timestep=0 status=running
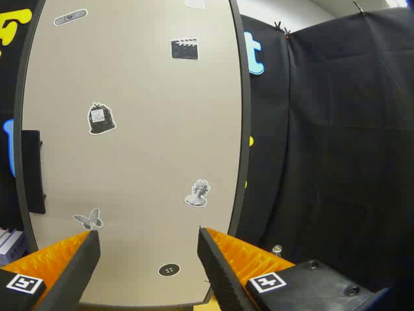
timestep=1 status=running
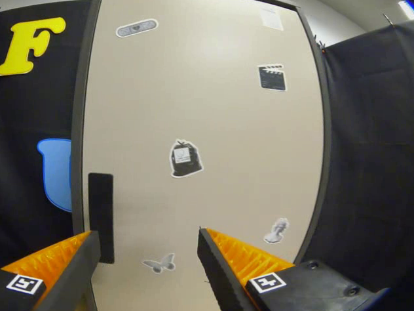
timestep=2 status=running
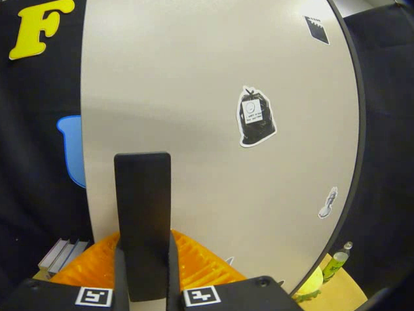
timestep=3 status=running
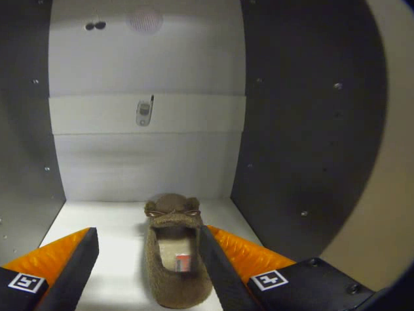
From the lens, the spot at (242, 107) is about 0.366 m away.
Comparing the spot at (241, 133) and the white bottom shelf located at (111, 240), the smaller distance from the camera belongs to the white bottom shelf located at (111, 240).
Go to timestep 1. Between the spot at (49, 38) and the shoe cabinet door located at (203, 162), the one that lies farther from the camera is the spot at (49, 38).
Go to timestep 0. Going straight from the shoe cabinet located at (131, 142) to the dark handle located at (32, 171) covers 0.181 m.
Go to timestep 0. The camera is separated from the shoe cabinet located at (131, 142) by 0.320 m.
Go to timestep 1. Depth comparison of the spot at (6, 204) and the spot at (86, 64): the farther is the spot at (6, 204).
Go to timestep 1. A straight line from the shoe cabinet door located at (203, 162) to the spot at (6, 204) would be 0.831 m long.
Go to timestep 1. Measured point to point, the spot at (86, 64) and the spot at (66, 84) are 0.540 m apart.
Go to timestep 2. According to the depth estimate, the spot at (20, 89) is 0.544 m from the camera.
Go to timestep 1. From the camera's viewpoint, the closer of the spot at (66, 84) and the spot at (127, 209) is the spot at (127, 209).
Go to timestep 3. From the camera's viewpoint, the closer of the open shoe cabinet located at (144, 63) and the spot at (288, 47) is the spot at (288, 47).
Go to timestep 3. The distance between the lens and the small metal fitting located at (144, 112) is 0.326 m.
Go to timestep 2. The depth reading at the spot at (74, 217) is 0.687 m.
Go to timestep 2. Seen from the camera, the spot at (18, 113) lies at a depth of 0.559 m.
